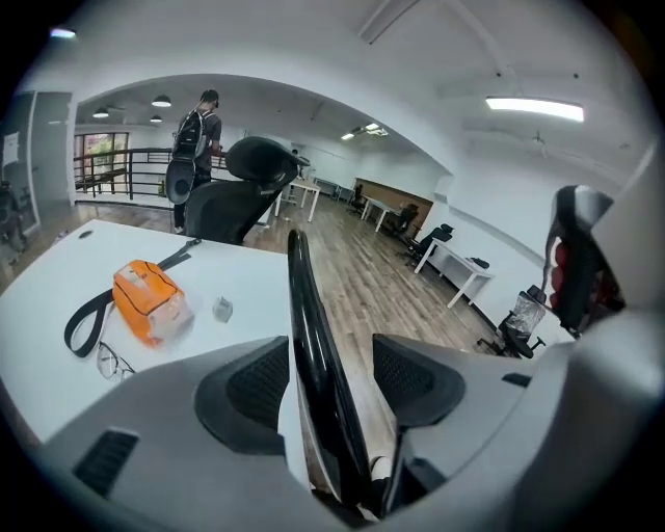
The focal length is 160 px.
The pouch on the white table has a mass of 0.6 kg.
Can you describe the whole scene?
A wide-angle camera looks past gray and black gripper parts at a white table holding an orange pouch with a black strap and a pair of glasses. Beyond it is a large room with white walls, a wood-look floor, white desks and black office chairs. A person wearing a cap and a backpack stands near a dark railing at the back.

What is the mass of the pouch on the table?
The pouch has a mass of 0.6 kg.

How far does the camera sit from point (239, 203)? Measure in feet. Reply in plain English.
The camera is 1.6 ft from point (239, 203).

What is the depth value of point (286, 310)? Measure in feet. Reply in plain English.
About 1.0 ft.

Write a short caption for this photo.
A gripper's view of a white desk in a bright, open office with a wood-look floor.

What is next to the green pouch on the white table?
The pouch is orange, not green, and a pair of glasses lies next to it.

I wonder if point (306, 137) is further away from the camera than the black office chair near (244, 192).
yes

